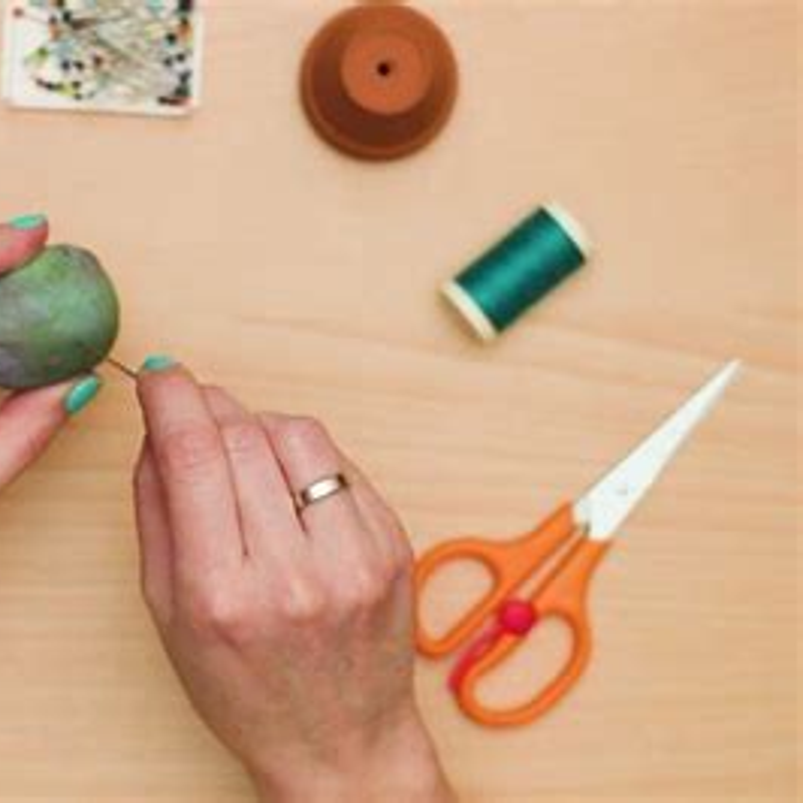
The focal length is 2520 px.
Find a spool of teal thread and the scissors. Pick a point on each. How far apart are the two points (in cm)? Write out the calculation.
Spool of teal thread: at (517, 270), depth: about 94.0 cm
Scissors: at (550, 569), depth: about 95.6 cm
Difference in the image plane: about 11.4 cm
Depth difference = 95.6 - 94.0 = 1.6 cm
Distance = sqrt(difference in the image plane^2 + depth difference^2) = sqrt(11.4^2 + 1.6^2) = 11.5 cm
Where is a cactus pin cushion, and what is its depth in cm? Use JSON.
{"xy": [43, 321], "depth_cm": 87.8}
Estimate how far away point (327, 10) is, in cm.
95.1
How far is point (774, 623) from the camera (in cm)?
96.6
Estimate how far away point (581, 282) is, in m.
0.957
